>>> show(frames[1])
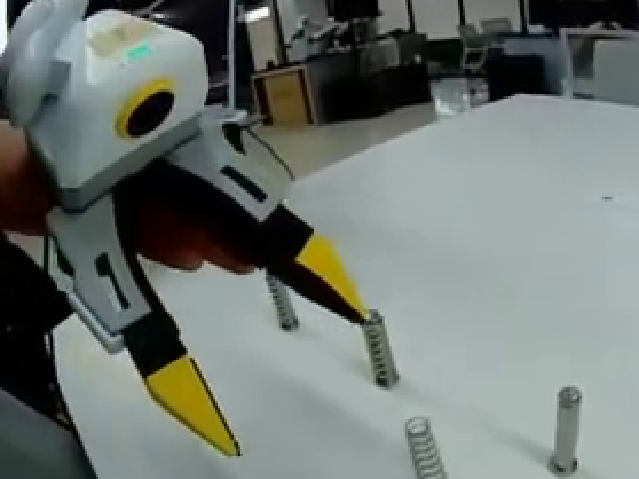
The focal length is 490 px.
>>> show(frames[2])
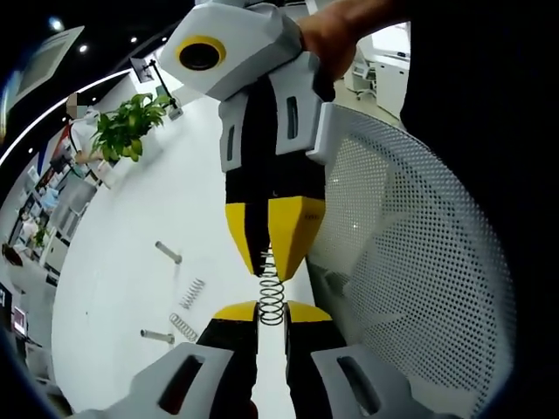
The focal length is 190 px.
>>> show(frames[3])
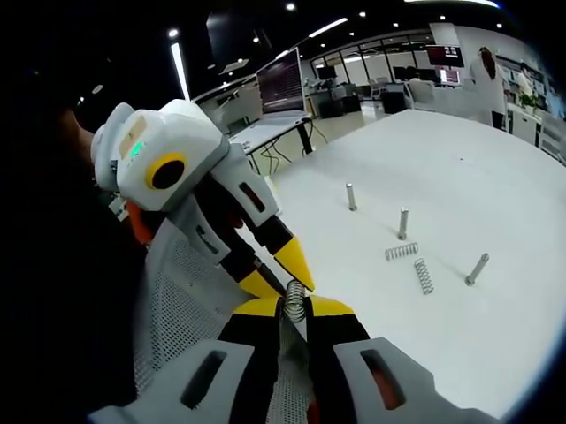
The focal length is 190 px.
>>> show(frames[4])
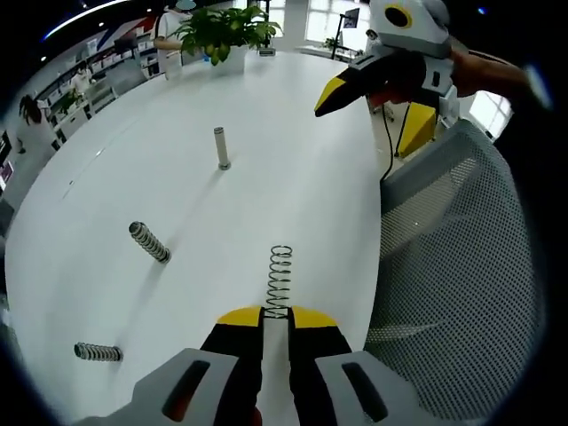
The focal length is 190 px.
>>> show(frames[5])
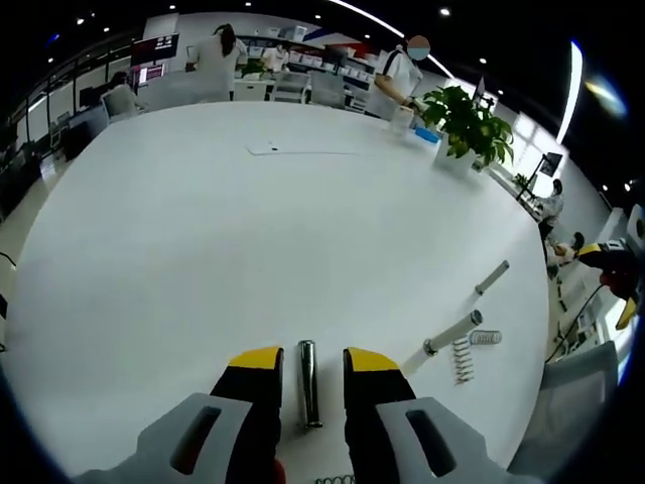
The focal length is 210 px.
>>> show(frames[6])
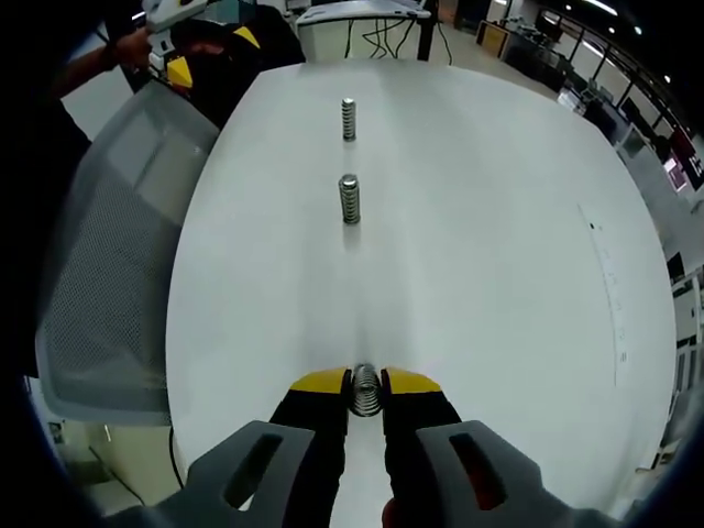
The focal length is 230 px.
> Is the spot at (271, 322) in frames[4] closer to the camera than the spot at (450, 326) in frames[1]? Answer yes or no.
yes
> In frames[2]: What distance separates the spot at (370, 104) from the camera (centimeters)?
~213 cm
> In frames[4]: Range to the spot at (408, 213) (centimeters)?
~22 cm
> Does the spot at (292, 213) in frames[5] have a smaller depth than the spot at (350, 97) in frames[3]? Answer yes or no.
yes
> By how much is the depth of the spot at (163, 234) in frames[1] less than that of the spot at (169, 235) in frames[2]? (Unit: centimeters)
10 cm
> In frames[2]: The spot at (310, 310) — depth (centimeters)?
~9 cm
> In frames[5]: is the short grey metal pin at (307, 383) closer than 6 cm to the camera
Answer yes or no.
no
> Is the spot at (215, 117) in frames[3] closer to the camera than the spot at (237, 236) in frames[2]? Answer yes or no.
no
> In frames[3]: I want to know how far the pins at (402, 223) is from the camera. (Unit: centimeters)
~25 cm
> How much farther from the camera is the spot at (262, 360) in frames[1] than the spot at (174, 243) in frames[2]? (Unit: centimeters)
8 cm
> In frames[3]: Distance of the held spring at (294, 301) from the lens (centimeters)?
~12 cm
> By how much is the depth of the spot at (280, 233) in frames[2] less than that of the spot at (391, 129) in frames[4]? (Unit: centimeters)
196 cm
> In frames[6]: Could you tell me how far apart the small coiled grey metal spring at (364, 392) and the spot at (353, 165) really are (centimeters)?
~23 cm
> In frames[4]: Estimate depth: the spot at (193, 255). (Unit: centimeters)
~17 cm
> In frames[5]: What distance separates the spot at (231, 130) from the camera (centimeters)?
~40 cm
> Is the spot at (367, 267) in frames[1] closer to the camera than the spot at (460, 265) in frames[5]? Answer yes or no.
no
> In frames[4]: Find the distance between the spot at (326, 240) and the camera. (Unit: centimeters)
~19 cm
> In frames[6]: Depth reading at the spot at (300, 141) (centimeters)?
~26 cm
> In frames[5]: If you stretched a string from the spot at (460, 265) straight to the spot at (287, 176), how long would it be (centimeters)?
~28 cm
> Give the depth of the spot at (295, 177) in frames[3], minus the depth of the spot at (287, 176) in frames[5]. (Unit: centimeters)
27 cm
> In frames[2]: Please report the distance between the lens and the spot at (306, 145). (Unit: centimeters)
~8 cm
